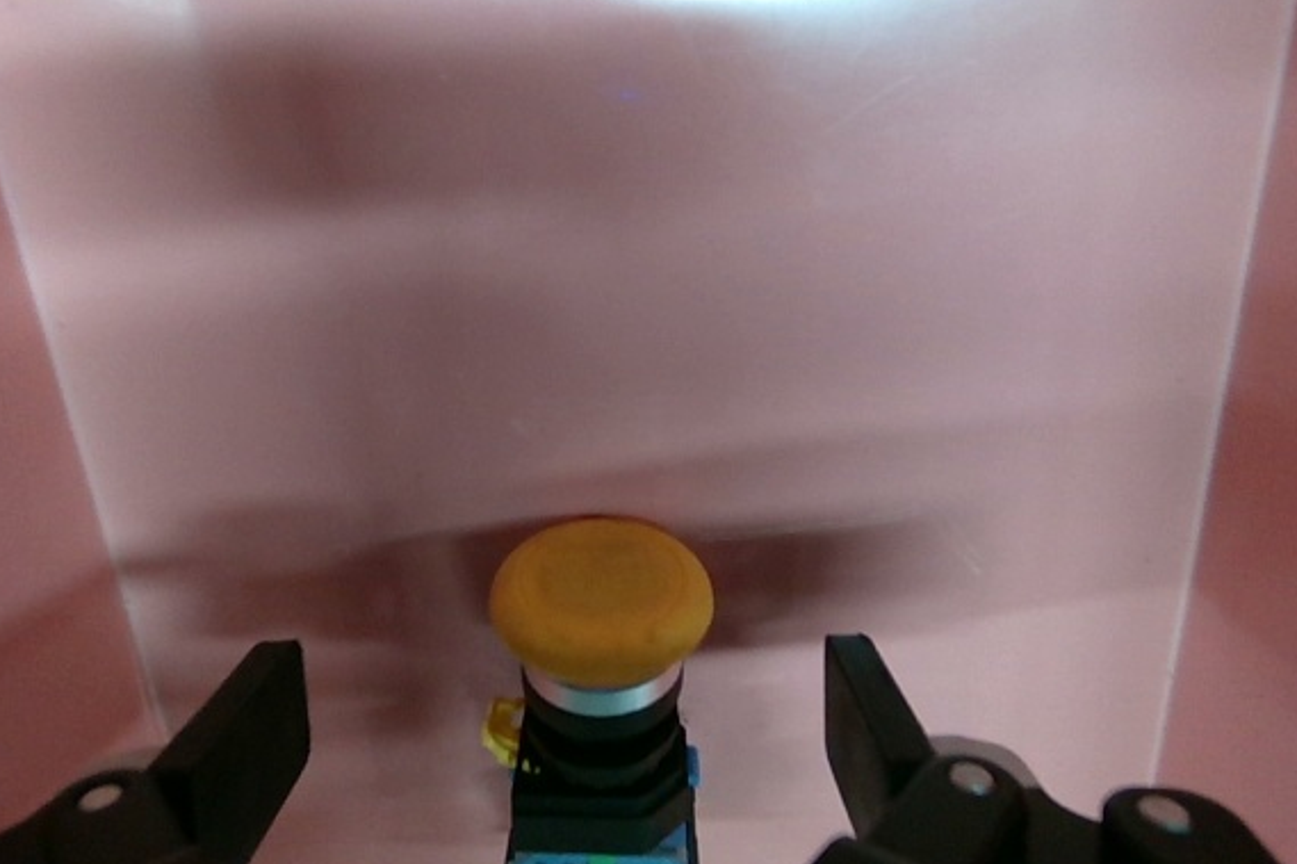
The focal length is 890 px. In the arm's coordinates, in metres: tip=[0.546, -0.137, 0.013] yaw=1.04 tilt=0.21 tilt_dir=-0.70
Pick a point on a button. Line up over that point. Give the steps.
Button: at (600, 689)
Going straight down, the gripper lands at: (567, 657)
Offset right in the image ≈ 0.007 m
Offset up in the image ≈ 0.004 m
Image right, in the arm's axes = (cos(yaw), sin(yaw)) = (cos(1.04), sin(1.04)) = (0.506, 0.862)
Image up, in the arm's axes = (-sin(yaw), cos(yaw)) = (-0.862, 0.506)
Move = offset right * image right + offset up * image up = 0.007 * (0.506, 0.862) + 0.004 * (-0.862, 0.506) = (0.000, 0.008) m
Goal = tip + move = (0.546, -0.137) + (0.000, 0.008) = (0.546, -0.129) m
Length of the move = sqrt(0.000^2 + 0.008^2) = 0.008 m
Lined up before moving (within 0.02 m)? 0.008 < 0.02, so yes
